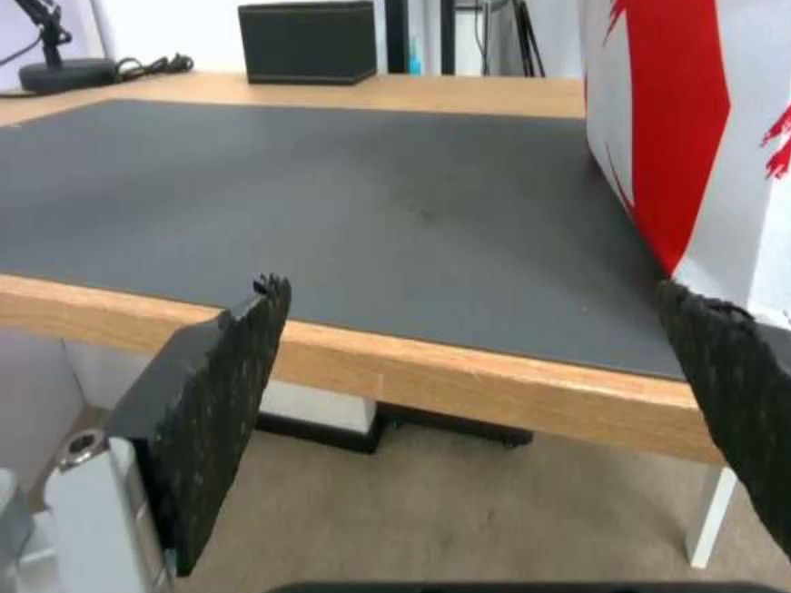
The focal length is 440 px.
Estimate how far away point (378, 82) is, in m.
0.77
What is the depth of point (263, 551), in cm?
103.2
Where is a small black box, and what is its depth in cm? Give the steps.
Location: (298, 43)
Endpoints: (243, 43), (374, 43)
Size in the image = 374 - 243 = 131 px
Actual size ≈ 22.3 cm
Distance from the camera = focal length × actual size / size in the image = 440 × 22.3 / 131 = 74.9 cm
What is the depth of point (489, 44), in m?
1.96
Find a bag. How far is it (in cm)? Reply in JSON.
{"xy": [727, 74], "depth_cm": 17.6}
